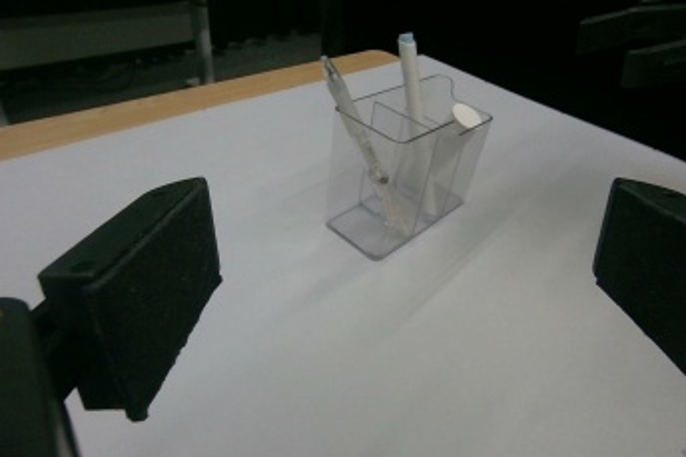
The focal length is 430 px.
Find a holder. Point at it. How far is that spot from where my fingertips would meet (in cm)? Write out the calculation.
Where the fingertips would meet: at (413, 225), depth ≈ 11.2 cm
Holder: at (401, 160), depth ≈ 27.6 cm
Ahead = object depth - fingertip depth = 27.6 - 11.2 = 16.4 cm
Right of the fingertips ≈ 0.7 cm
Down from the fingertips ≈ -3.8 cm
Total distance = √(ahead² + right² + down²) = √(16.4² + 0.7² + (-3.8)²) = 16.8 cm
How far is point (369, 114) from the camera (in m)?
0.318
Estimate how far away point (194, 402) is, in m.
0.226
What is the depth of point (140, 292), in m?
0.068
